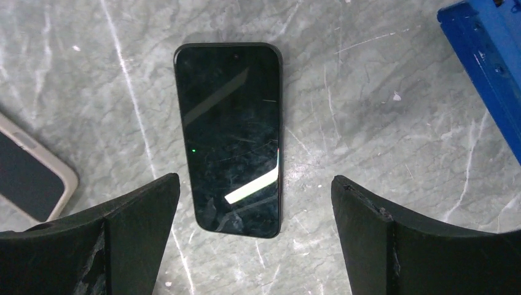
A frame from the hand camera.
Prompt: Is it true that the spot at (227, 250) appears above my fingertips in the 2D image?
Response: No

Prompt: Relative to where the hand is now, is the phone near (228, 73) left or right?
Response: Left

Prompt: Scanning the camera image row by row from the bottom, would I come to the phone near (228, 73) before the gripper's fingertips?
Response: No

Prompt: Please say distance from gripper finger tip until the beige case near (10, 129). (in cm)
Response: Approximately 21.8 cm

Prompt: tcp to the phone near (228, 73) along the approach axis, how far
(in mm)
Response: Approximately 61 mm

